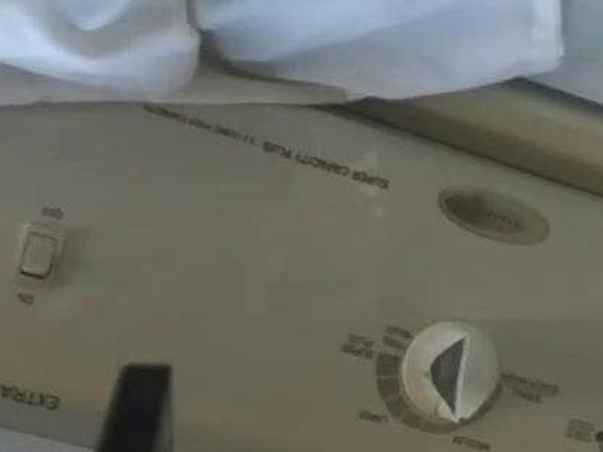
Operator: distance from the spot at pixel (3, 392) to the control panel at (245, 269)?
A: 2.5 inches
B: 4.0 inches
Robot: B: 4.0 inches
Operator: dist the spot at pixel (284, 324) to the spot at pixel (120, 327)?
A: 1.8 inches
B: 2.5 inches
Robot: B: 2.5 inches
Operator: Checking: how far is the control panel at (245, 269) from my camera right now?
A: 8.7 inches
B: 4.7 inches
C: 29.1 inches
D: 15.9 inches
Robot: D: 15.9 inches
